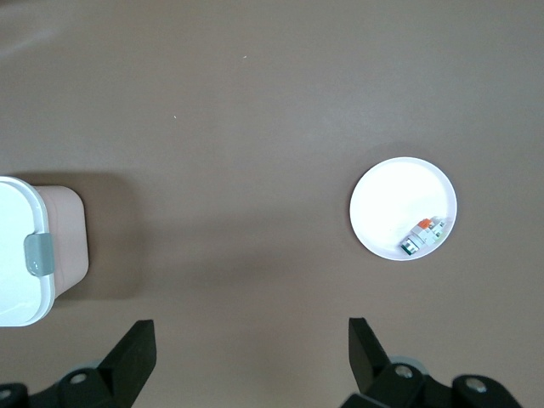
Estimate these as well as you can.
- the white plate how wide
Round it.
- 7 inches.
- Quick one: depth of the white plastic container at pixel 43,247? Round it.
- 20 inches.
